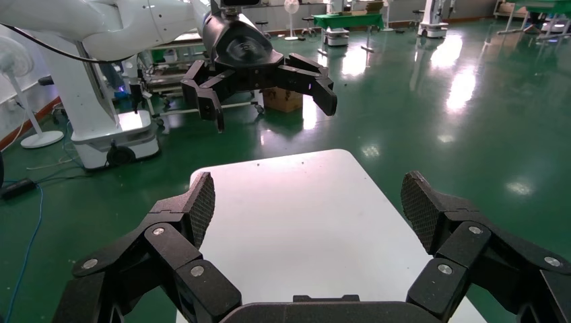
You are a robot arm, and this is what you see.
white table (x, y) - 289,215
